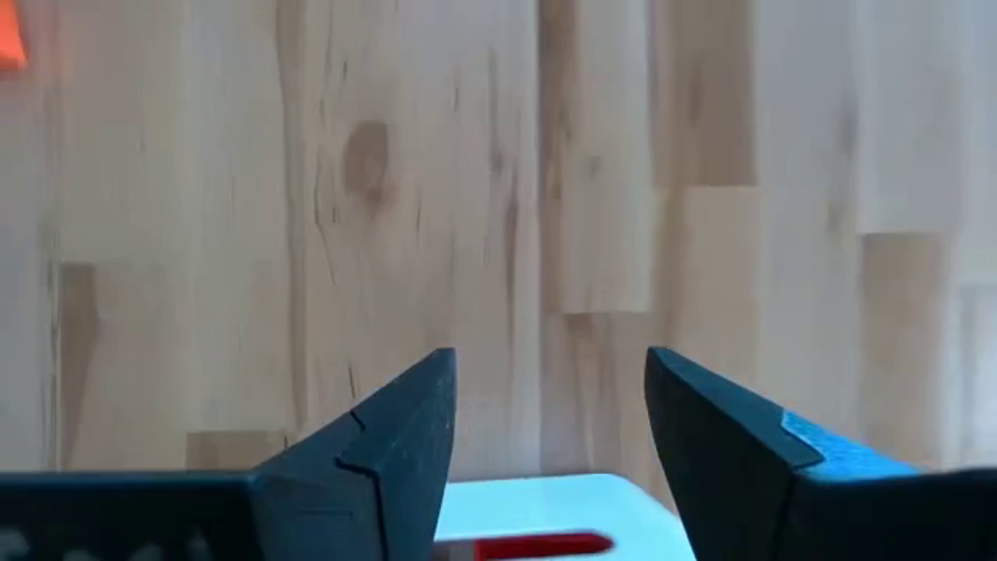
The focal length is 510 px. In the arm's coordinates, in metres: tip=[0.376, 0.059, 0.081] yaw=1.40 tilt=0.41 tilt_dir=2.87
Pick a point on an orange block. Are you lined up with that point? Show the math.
Orange block: pixel (11, 47)
Going straight down, the gripper lands at: (524, 342)
Error right in the picture ≈ -0.181 m
Error up in the picture ≈ 0.103 m
Picture right, in the arm's axes = (cos(yaw), sin(yaw)) = (cos(1.40), sin(1.40)) = (0.170, 0.985)
Picture up, in the arm's axes = (-sin(yaw), cos(yaw)) = (-0.985, 0.170)
Move = error right * picture right + error up * picture up = -0.181 * (0.170, 0.985) + 0.103 * (-0.985, 0.170) = (-0.132, -0.161) m
New position = tip + move = (0.376, 0.059) + (-0.132, -0.161) = (0.244, -0.102) m
Distance to move = sqrt((-0.132)^2 + (-0.161)^2) = 0.208 m
Lined up (within 0.02 m)? 0.208 >= 0.02, so no
